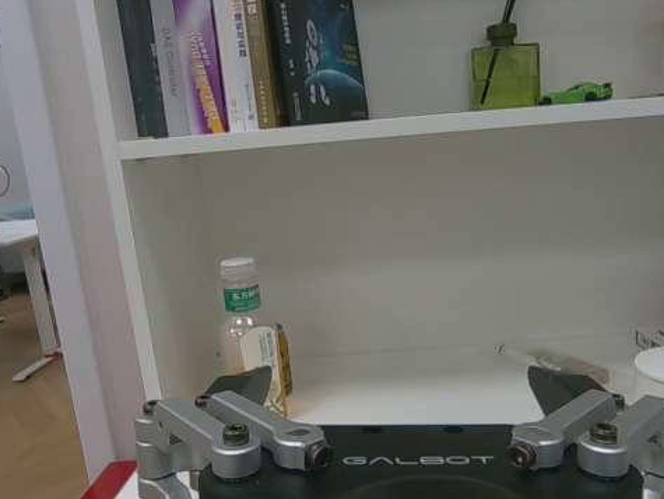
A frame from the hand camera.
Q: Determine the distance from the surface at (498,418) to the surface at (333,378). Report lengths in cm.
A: They're about 24.6 cm apart.
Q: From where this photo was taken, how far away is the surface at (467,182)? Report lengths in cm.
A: It's roughly 79.4 cm from the lens.
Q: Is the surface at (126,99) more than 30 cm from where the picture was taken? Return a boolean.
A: true
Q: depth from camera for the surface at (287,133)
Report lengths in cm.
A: 56.2 cm.
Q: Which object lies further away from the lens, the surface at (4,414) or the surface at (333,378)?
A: It's the surface at (4,414).
